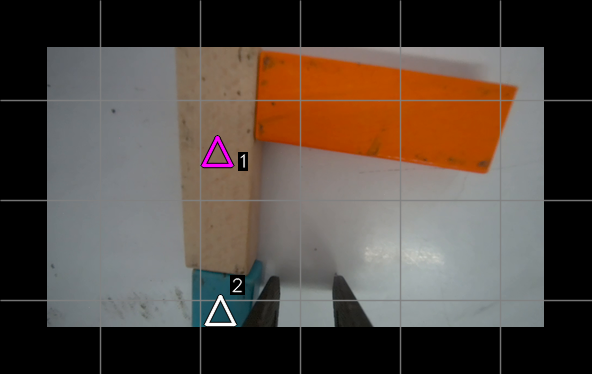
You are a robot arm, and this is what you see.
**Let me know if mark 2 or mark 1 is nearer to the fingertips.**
mark 2

